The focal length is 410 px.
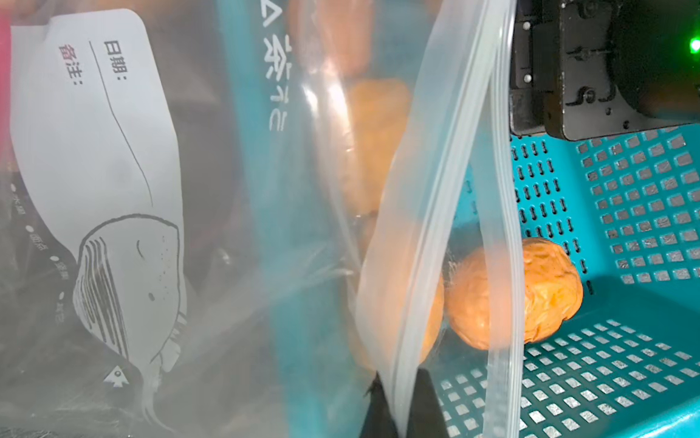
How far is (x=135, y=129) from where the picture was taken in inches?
7.71

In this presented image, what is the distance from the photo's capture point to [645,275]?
267 millimetres

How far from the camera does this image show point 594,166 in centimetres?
28.5

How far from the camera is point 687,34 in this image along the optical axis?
0.110 m

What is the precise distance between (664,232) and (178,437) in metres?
0.324

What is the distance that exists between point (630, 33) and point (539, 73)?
0.034m

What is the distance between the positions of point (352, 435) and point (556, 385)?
12.5cm

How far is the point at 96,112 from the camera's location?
0.194m

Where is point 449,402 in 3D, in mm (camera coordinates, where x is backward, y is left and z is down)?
(-258, -64, 104)

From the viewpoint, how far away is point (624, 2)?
13.3 centimetres

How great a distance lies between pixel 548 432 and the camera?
0.196 metres

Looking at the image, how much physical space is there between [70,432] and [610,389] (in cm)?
30.7

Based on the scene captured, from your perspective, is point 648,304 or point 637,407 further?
point 648,304

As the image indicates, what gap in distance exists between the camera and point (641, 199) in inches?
10.05

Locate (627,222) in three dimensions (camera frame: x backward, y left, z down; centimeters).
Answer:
(-27.0, -20.0, 0.3)

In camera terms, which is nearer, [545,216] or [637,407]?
[637,407]

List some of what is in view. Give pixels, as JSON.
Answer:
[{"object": "clear zipper bag", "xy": [327, 173]}]
